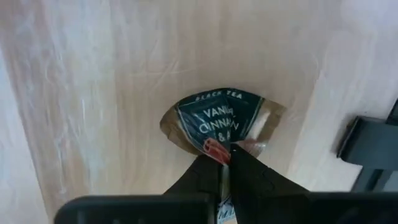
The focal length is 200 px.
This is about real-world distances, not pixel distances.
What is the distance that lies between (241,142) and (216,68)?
1.27 inches

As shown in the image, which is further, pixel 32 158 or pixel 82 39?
pixel 32 158

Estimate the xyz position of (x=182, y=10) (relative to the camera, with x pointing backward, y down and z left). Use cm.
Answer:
(-6.5, -3.3, 0.6)

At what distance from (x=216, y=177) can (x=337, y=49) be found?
6.1 cm

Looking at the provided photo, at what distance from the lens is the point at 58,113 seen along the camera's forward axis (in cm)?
8.0

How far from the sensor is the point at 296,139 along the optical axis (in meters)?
0.086

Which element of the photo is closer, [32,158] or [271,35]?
[271,35]

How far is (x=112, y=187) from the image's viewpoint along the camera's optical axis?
0.097 m

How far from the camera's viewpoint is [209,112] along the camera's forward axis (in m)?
0.078

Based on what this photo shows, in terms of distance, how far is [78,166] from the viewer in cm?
9.1

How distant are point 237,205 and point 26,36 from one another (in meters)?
0.099

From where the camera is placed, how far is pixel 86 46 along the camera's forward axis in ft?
0.227

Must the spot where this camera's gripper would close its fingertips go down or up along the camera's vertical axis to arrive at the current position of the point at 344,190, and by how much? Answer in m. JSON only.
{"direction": "down", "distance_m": 0.019}

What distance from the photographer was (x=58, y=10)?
65mm

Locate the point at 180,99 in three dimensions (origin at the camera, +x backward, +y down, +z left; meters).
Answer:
(-0.080, -0.006, 0.008)

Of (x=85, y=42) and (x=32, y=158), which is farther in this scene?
(x=32, y=158)

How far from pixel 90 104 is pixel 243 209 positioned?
7.1cm

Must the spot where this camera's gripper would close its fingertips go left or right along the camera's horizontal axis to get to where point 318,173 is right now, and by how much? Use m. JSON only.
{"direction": "right", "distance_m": 0.045}

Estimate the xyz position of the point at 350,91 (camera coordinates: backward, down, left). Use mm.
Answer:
(-76, -9, -57)

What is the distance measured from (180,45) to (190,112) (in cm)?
2.5

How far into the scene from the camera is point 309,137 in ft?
0.279

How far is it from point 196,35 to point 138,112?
3.7 centimetres

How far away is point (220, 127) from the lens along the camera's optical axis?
0.080 meters

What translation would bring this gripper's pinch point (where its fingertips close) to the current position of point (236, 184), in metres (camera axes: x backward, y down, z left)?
(0.030, 0.009, -0.004)

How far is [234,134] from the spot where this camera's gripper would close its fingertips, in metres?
0.029
